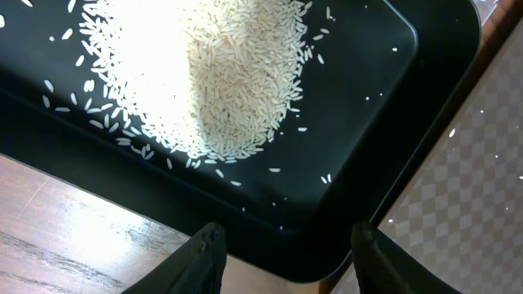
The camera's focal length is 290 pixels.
lateral offset of the shallow black rectangular tray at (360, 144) from the gripper fingers?
Answer: Probably 5.2 cm right.
Determine the axial distance between the fingertips and the shallow black rectangular tray.
Answer: 10.7 cm more.
